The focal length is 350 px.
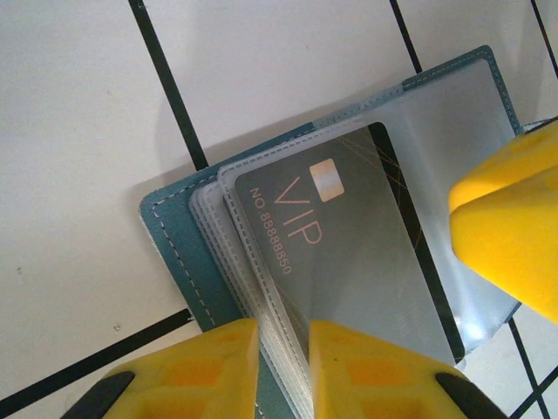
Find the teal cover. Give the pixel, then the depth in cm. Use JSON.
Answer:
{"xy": [174, 236], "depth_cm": 8.9}

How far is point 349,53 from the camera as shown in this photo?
127mm

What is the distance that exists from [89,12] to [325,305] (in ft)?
0.34

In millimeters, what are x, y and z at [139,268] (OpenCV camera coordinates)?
(-36, 15, 91)

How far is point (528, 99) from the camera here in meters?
0.17

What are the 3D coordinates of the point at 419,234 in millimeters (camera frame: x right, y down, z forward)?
(48, 8, 117)

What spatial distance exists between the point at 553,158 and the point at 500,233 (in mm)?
35

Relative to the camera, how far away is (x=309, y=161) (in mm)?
103

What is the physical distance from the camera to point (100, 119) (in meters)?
0.09

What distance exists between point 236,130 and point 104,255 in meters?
0.05

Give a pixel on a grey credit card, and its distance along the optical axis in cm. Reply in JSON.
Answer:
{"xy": [350, 253], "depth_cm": 10.5}

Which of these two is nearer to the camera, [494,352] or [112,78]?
[112,78]

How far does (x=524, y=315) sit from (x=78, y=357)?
0.17m

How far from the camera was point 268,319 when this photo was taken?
0.306 ft

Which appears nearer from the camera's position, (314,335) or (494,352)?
(314,335)

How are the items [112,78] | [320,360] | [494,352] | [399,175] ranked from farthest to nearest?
[494,352]
[399,175]
[112,78]
[320,360]

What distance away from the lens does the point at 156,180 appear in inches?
3.74

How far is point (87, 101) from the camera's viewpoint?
9.0cm

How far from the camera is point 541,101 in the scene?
174 mm
